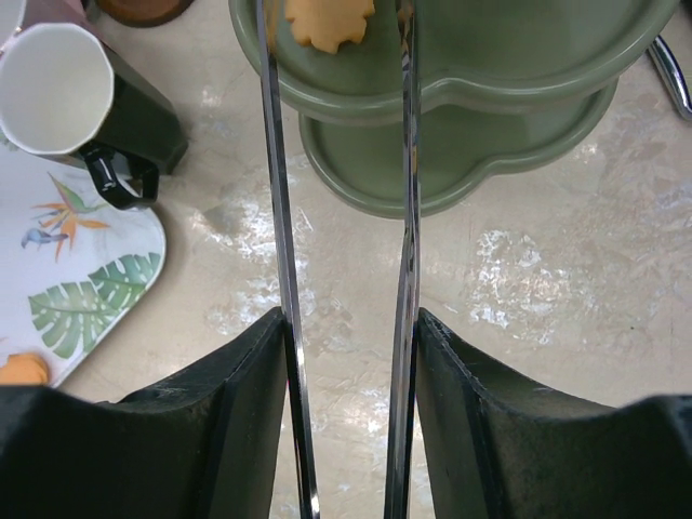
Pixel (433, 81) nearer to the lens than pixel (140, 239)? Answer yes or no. yes
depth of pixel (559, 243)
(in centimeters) ~32.4 centimeters
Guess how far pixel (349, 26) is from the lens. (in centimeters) ~20.3 centimeters
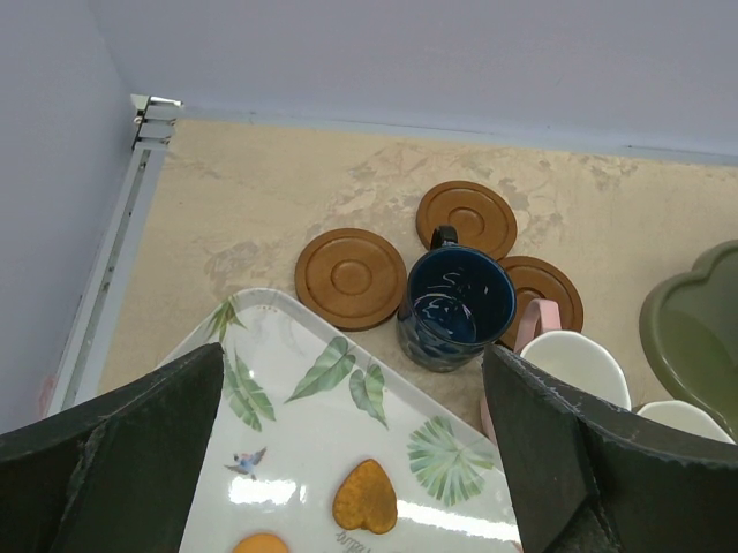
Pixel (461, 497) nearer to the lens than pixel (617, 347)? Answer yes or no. yes
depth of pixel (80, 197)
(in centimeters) ~43.8 centimeters
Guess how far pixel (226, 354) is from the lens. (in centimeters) ~39.6 centimeters
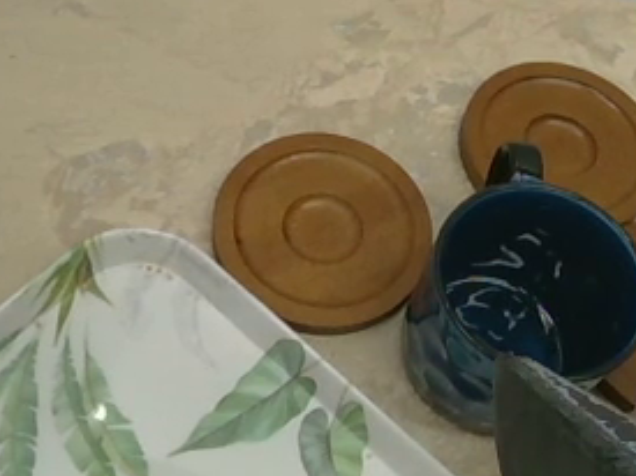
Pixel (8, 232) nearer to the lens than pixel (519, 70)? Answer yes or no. yes
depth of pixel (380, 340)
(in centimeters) ~43.4 centimeters
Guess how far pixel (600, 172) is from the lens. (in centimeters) ~48.7 centimeters
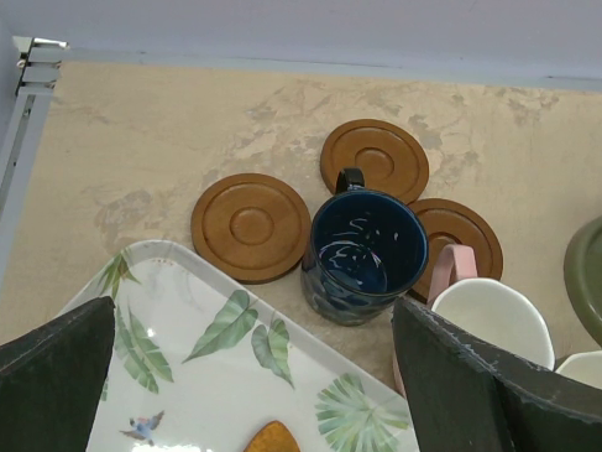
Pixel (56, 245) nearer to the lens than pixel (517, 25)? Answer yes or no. yes
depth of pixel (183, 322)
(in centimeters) ~39.3 centimeters
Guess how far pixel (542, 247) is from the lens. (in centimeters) ~47.7 centimeters
